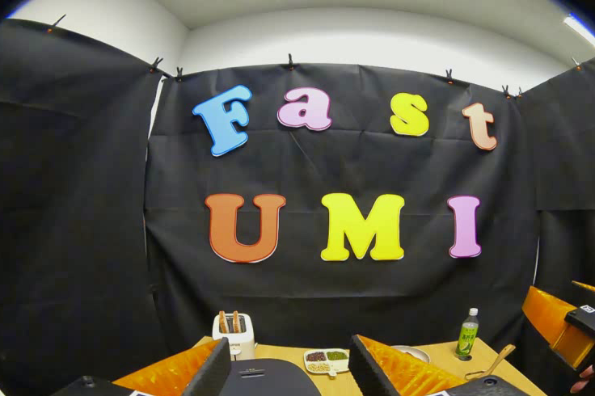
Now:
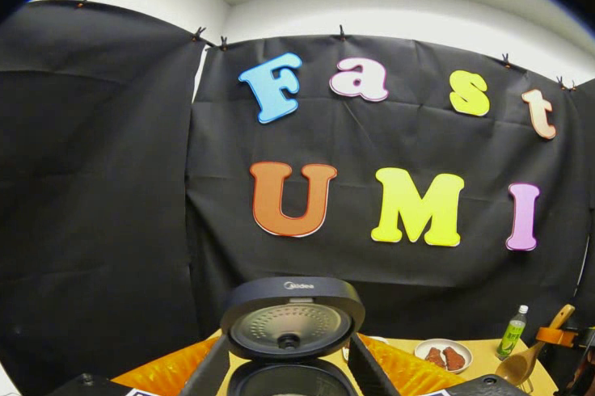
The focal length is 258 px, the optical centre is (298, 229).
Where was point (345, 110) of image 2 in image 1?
[291, 140]
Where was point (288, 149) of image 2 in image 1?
[239, 180]
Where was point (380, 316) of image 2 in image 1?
[338, 328]
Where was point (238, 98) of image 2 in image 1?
[192, 131]
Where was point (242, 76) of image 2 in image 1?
[196, 109]
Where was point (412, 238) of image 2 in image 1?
[359, 255]
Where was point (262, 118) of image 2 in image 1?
[215, 151]
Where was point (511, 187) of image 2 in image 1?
[450, 201]
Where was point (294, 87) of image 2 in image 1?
[244, 120]
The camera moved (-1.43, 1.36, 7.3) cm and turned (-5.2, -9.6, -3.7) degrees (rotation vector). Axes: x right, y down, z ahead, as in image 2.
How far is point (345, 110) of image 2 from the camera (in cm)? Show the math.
Same point in image 1: (291, 140)
Lens distortion: too large to triangulate
Estimated depth ≈ 82.3 cm
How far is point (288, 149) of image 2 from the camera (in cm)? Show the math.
Same point in image 1: (239, 180)
Lens distortion: too large to triangulate
Estimated depth ≈ 88.0 cm
